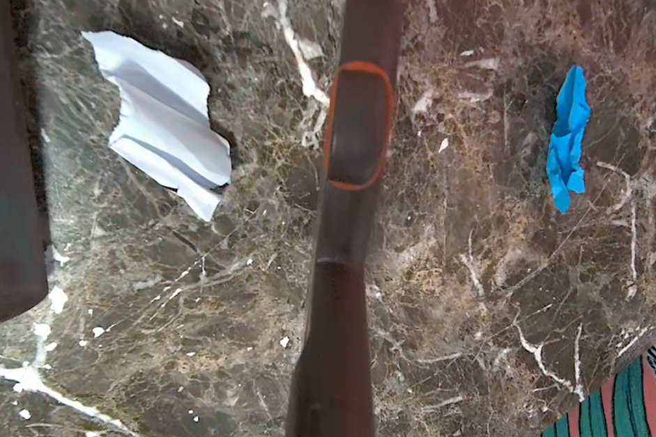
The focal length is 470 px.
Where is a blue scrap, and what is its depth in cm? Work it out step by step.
Pixel: (568, 141)
Opposite edges: (563, 213), (574, 67)
Span in pixels = √((574 − 563)² + (213 − 67)²) = 146 px
Actual span ≈ 9.2 cm
Depth = focal length × actual span / span in pixels = 470 × 9.2 / 146 = 29.6 cm
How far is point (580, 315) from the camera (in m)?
0.42
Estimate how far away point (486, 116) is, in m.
0.29
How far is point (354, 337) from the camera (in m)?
0.12
